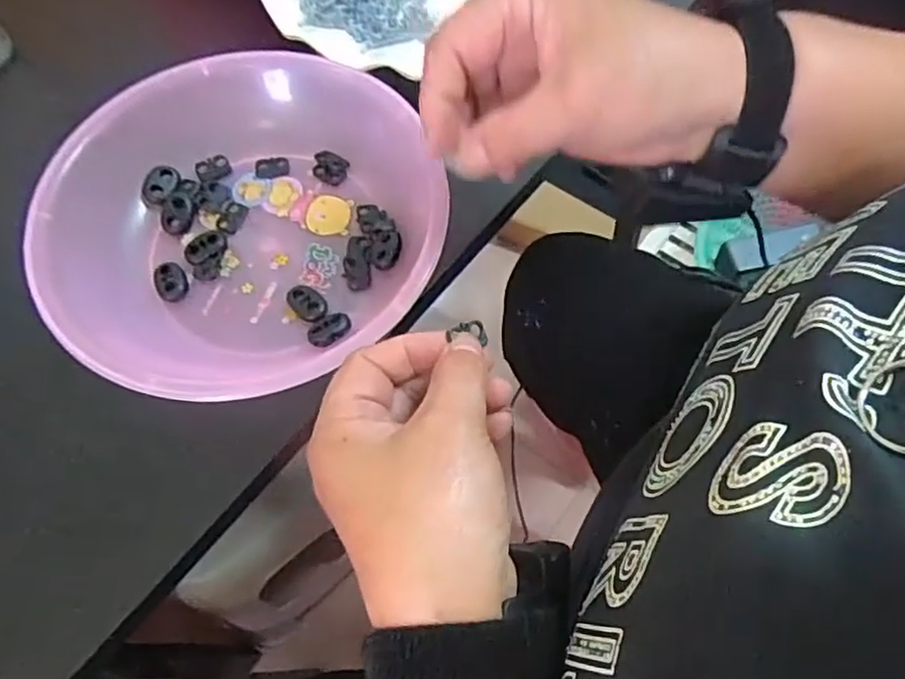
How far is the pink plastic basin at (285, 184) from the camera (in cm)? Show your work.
Edges: (23, 229), (447, 226)
Physical span ≈ 21.1 cm
Span in pixels = sqrt((447 - 23)^2 + (229 - 226)^2) = 424 px
Focal length ≈ 640 px
Distance = focal length * physical span / span in pixels = 640 * 21.1 / 424 = 31.8 cm
